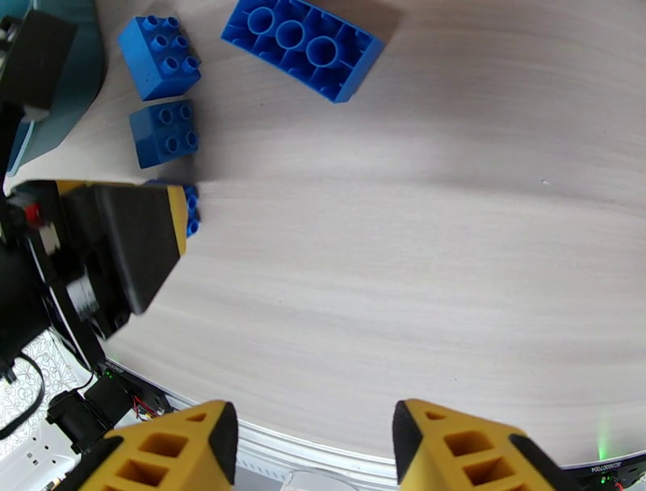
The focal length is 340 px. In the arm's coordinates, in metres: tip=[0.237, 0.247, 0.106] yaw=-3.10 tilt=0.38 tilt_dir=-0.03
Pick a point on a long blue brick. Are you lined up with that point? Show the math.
Long blue brick: pixel (299, 38)
Spot straight below the gripper: (395, 270)
Gap right in the picture ≈ -0.043 m
Gap up in the picture ≈ 0.109 m
Picture right, in the arm's axes = (cos(yaw), sin(yaw)) = (cos(-3.10), sin(-3.10)) = (-0.999, -0.042)
Picture up, in the arm's axes = (-sin(yaw), cos(yaw)) = (0.042, -0.999)
Move = gap right × picture right + gap up × picture up = -0.043 × (-0.999, -0.042) + 0.109 × (0.042, -0.999) = (0.048, -0.107) m
Goal = tip + move = (0.237, 0.247) + (0.048, -0.107) = (0.285, 0.140) m
Length of the move = √(0.048² + (-0.107)²) = 0.117 m
Lined up (within 0.02 m)? 0.117 ≥ 0.02, so no
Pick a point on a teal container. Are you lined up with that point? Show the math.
Teal container: pixel (84, 70)
Spot straight below the gripper: (395, 270)
Gap right in the picture ≈ -0.198 m
Gap up in the picture ≈ 0.123 m
Picture right, in the arm's axes = (cos(yaw), sin(yaw)) = (cos(-3.10), sin(-3.10)) = (-0.999, -0.042)
Picture up, in the arm's axes = (-sin(yaw), cos(yaw)) = (0.042, -0.999)
Move = gap right × picture right + gap up × picture up = -0.198 × (-0.999, -0.042) + 0.123 × (0.042, -0.999) = (0.203, -0.115) m
Goal = tip + move = (0.237, 0.247) + (0.203, -0.115) = (0.440, 0.132) m
Length of the move = √(0.203² + (-0.115)²) = 0.233 m
Lined up (within 0.02 m)? 0.233 ≥ 0.02, so no
